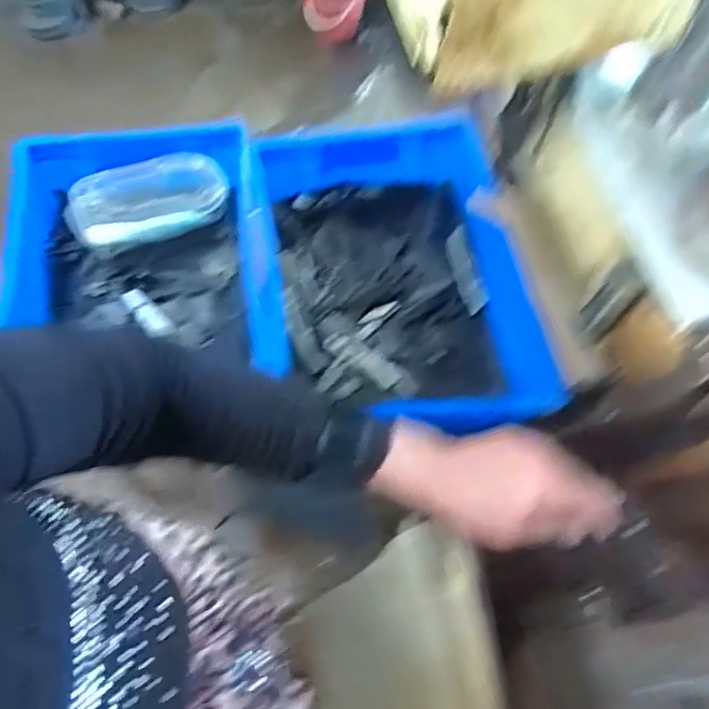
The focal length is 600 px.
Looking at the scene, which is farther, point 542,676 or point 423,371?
point 423,371

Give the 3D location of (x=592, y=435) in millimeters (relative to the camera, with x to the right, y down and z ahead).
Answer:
(233, 80, 606)

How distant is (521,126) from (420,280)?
218 millimetres

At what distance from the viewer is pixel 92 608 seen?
0.235m

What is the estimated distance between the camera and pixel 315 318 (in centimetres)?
76.0

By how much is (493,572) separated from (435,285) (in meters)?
0.378

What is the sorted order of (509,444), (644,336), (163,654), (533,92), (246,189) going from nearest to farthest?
(163,654), (509,444), (644,336), (533,92), (246,189)

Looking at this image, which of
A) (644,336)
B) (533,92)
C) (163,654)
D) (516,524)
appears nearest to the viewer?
(163,654)

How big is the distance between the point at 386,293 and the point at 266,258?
6.49 inches

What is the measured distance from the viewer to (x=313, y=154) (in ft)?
2.581

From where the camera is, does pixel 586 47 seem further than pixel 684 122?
No

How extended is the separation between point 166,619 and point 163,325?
22.89 inches

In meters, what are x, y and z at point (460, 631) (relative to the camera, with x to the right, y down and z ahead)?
(0.092, 0.244, 0.538)

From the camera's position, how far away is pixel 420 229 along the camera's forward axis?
2.681ft

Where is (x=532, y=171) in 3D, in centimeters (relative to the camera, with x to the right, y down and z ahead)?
(21.3, -22.0, 73.3)

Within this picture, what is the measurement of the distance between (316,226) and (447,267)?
0.603 feet

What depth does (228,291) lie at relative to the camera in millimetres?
790

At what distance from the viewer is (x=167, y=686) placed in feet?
0.765

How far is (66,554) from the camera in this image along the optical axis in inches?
9.70

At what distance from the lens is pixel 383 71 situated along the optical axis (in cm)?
179.3

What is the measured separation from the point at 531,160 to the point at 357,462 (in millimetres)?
487

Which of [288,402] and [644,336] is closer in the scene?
[288,402]

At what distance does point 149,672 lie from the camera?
23.2 centimetres
